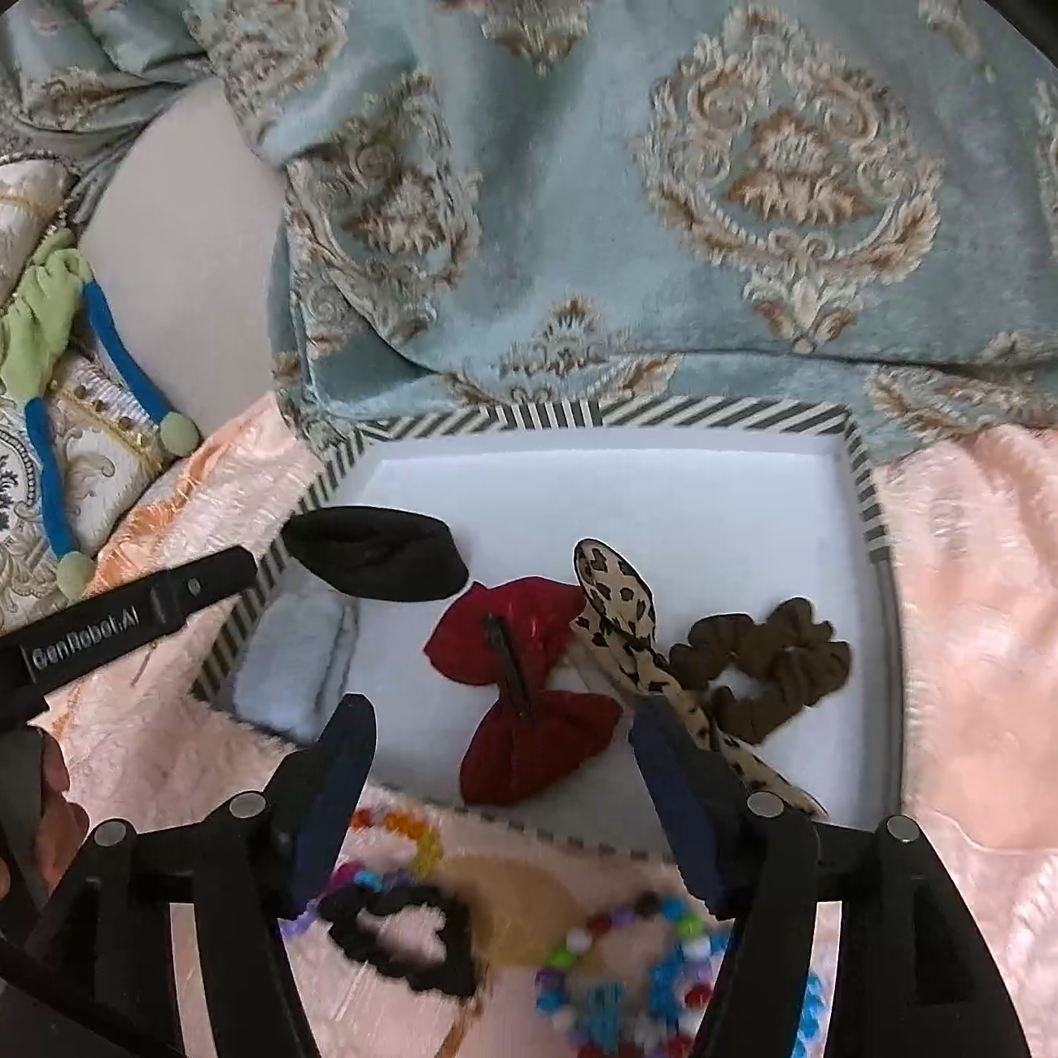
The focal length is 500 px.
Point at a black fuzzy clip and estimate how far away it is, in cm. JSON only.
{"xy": [375, 554], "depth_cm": 25.5}
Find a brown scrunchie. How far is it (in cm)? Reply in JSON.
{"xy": [770, 660], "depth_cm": 16.9}
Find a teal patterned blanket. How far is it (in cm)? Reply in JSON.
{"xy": [737, 204], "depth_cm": 23.0}
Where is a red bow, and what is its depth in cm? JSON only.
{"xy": [526, 692], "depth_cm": 19.9}
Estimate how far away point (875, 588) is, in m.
0.169
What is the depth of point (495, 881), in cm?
17.0
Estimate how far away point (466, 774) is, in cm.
19.1
